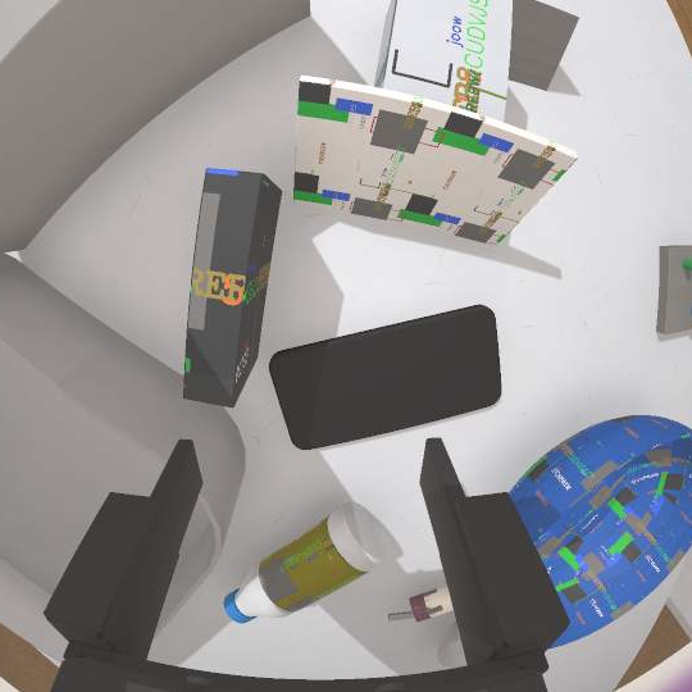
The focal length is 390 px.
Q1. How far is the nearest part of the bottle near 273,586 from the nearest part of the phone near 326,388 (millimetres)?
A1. 45

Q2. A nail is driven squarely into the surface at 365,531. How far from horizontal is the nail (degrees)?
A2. 0

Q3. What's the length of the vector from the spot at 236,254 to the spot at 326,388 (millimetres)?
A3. 111

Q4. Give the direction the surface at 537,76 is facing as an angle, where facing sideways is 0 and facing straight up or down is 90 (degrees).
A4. 40

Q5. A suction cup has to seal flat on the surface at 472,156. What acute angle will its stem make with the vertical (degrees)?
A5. 57

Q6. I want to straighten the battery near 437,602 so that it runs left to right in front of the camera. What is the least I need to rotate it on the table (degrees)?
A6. 23

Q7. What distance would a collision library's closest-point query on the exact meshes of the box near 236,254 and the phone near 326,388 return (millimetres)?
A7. 8

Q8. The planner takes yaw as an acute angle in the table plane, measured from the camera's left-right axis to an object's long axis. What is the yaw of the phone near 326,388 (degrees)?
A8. 13

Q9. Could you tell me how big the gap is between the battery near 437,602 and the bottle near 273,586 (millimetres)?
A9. 89

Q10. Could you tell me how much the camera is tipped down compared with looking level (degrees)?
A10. 73

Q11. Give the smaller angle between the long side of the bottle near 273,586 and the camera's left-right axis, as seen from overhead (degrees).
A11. 43

